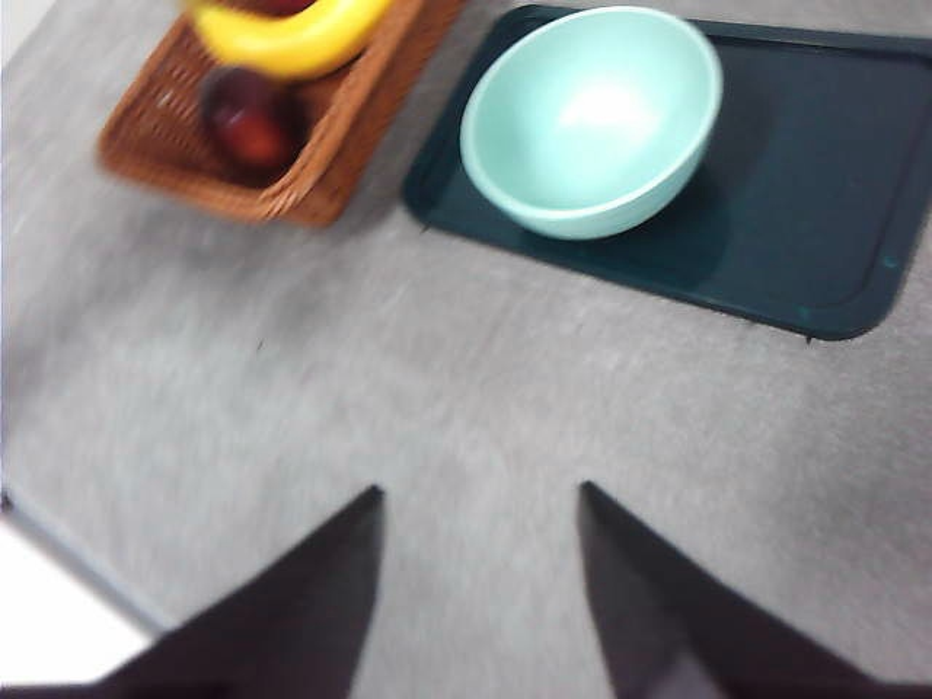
| forward reach from the jaw tips to the teal bowl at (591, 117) | 285mm |
| the teal bowl side relative to gripper (left/right) | right |
| the basket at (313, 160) distance from fingertips | 286mm |
| L/R of the plum w.r.t. gripper | left |
| distance from camera to the plum | 405mm |
| vertical aim offset for the teal bowl, gripper frame | up 59mm |
